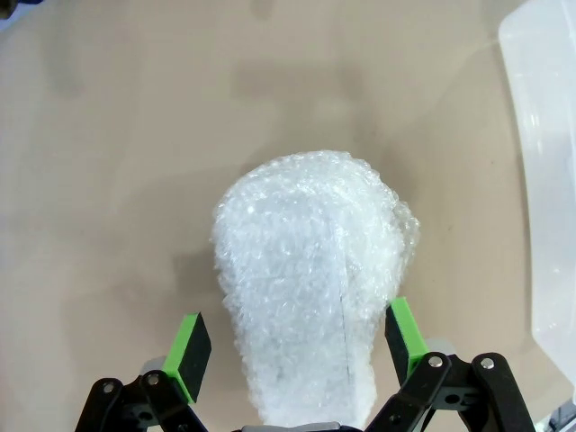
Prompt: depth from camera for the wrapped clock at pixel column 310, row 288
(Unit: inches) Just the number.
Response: 4.6

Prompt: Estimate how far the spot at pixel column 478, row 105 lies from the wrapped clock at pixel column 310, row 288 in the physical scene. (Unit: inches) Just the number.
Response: 7.2

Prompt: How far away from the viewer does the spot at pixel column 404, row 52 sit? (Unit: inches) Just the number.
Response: 7.3

